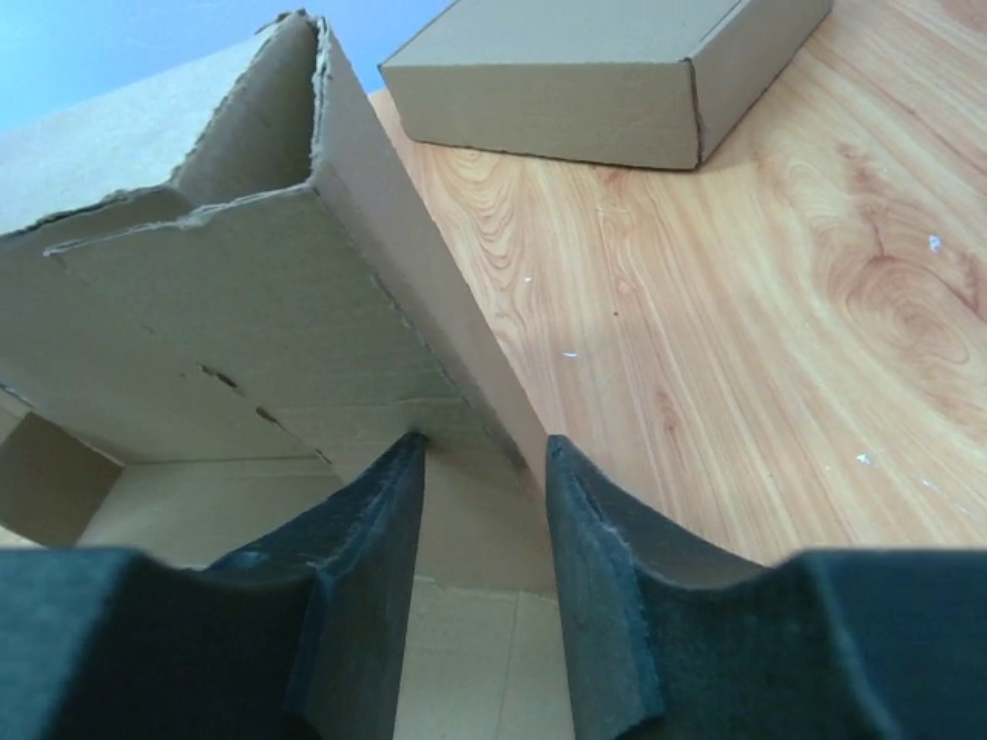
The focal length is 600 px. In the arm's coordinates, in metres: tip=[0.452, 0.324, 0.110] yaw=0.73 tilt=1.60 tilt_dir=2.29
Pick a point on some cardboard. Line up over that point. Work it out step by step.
Cardboard: pixel (639, 84)
Spot straight below the gripper: (463, 445)
Gap right in the picture ≈ 0.080 m
Gap up in the picture ≈ 0.241 m
Picture right, in the arm's axes = (cos(yaw), sin(yaw)) = (cos(0.73), sin(0.73)) = (0.745, 0.667)
Picture up, in the arm's axes = (-sin(yaw), cos(yaw)) = (-0.667, 0.745)
Move = gap right × picture right + gap up × picture up = 0.080 × (0.745, 0.667) + 0.241 × (-0.667, 0.745) = (-0.101, 0.233) m
Goal = tip + move = (0.452, 0.324) + (-0.101, 0.233) = (0.351, 0.557) m
Distance to move = √((-0.101)² + 0.233²) = 0.254 m
Lined up to begin with (within 0.02 m)? 0.254 ≥ 0.02, so no
